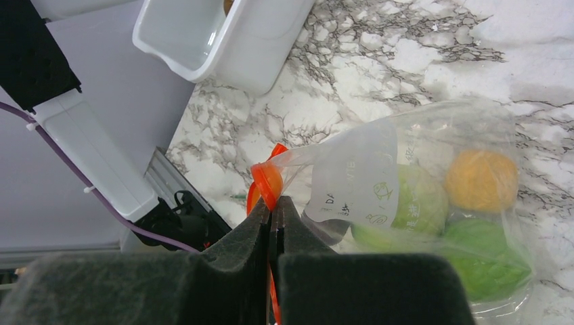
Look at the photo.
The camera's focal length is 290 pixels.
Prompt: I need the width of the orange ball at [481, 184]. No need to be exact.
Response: My estimate is 6 cm.

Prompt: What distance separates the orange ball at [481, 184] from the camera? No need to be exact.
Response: That's 28 cm.

